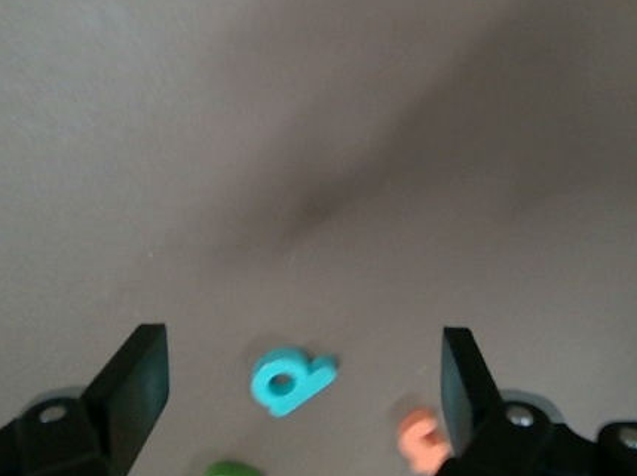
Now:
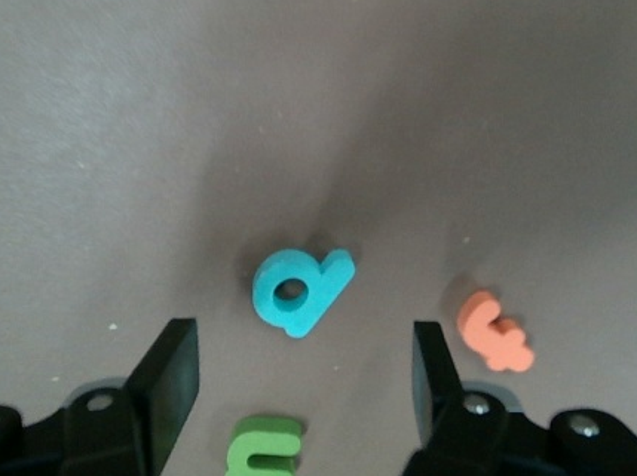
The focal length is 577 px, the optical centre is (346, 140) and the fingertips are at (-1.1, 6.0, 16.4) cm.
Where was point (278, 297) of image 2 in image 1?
[270, 384]
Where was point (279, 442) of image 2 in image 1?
out of view
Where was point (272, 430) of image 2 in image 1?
out of view
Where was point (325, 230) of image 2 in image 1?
[317, 338]
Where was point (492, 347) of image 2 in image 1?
[418, 455]
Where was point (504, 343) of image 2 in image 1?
[429, 453]
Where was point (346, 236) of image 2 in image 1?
[333, 344]
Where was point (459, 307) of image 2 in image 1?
[401, 419]
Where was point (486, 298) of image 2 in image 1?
[424, 417]
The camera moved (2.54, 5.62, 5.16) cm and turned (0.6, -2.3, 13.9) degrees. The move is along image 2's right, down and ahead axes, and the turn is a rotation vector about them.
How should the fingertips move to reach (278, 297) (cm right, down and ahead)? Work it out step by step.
Same point in image 1: (270, 384)
Lens distortion: small
With the camera's turn undone = (270, 384) rotated by (-0.6, 2.3, -13.9) degrees = (355, 399)
Parallax in y = 399 - 297 = 102 px
Pixels from centre = 399 - 140 = 259 px
Depth = (focal length * move down - pixels from centre * move ahead) / parallax = (577 * 5.62 - 259 * 5.16) / 102 = (3242.74 - 1336.44) / 102 = 1906.3 / 102 = 18.7 cm
Right of the camera = (x - centre x) * depth / focal length = (278 - 346) * 18.7 / 577 = -2.2 cm
Down from the camera = (y - centre y) * depth / focal length = (297 - 140) * 18.7 / 577 = 5.1 cm
Offset = (right, down, depth) - fingertips = (-2.2, 5.1, 18.7) - (-1.1, 6.0, 16.4) = (-1.1, -0.9, 2.3) cm
Between the fingers? no
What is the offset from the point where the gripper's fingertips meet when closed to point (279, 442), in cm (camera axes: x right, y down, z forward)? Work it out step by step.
Same point in image 1: out of view, so can't triangulate
Estimated depth ~ 19.2 cm
Right of the camera ~ -2.2 cm
Down from the camera ~ 10.2 cm
Offset = (right, down, depth) - fingertips = (-2.2, 10.2, 19.2) - (-1.1, 6.0, 16.4) = (-1.1, 4.2, 2.8) cm
Between the fingers? no
